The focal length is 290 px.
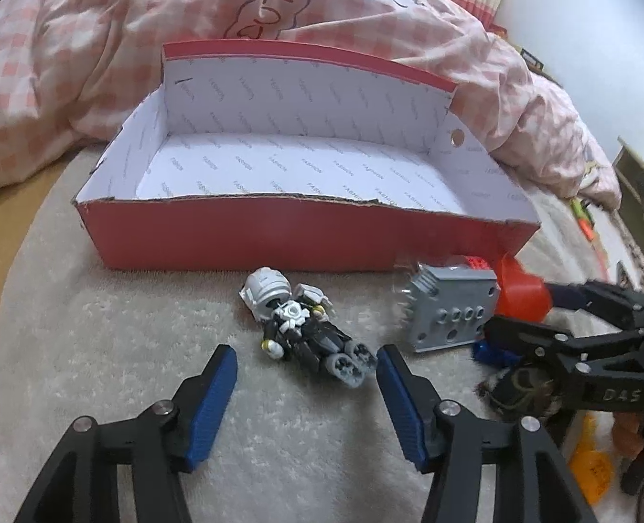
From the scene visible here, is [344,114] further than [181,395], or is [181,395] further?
[344,114]

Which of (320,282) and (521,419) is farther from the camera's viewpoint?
(320,282)

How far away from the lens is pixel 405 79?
226mm

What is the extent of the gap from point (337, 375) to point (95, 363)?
0.367 ft

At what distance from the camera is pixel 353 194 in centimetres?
21.3

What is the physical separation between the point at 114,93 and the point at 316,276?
247mm

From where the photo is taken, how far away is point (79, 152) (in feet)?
0.66

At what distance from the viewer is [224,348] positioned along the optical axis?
0.11 m

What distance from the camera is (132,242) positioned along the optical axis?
0.12 meters

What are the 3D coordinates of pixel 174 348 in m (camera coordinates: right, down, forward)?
(-0.067, 0.039, 0.117)

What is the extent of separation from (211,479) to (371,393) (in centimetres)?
8.1

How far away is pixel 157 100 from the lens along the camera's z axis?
0.612 ft

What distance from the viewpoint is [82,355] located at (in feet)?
0.33

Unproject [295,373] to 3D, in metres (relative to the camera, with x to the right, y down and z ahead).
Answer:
(-0.012, 0.050, 0.125)

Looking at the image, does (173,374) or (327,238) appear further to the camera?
(327,238)

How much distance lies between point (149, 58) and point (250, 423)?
0.28m

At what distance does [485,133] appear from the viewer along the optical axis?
11.23 inches

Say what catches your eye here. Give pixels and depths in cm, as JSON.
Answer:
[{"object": "red shoebox", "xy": [250, 236], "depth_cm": 13.3}, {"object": "grey toy block", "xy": [451, 312], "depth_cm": 13.6}, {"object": "pink checked duvet", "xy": [155, 49], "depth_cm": 16.9}]
